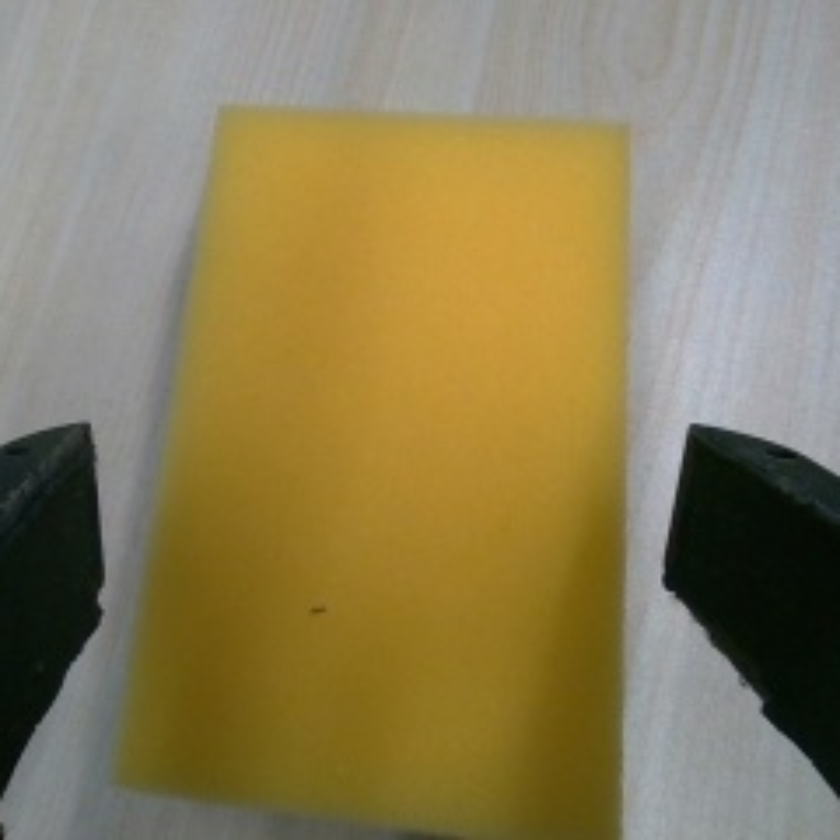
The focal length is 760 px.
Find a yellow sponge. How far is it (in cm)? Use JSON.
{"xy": [376, 684], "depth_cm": 10.4}
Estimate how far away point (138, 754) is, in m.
0.105
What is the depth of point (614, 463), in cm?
11.1
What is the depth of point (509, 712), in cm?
10.3
